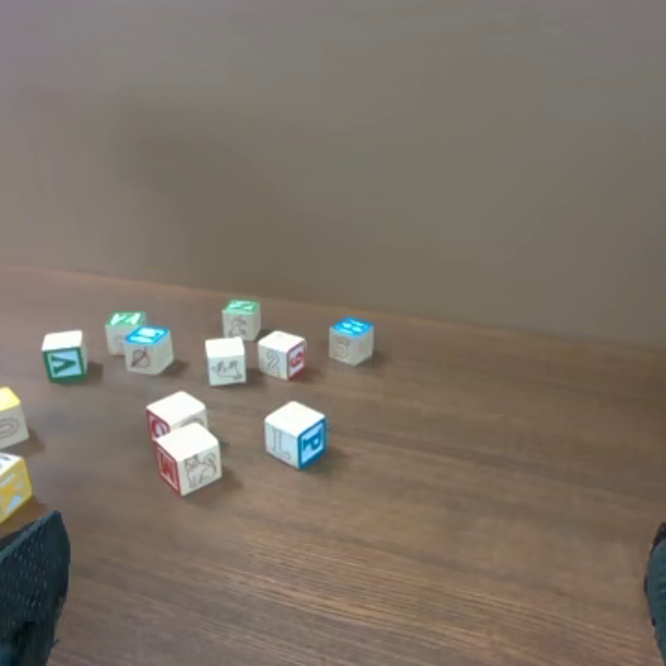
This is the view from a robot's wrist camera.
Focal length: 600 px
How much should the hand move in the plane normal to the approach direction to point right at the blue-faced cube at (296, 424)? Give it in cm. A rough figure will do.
left by 4, down by 15
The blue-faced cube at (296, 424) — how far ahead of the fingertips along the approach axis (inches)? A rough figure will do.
10
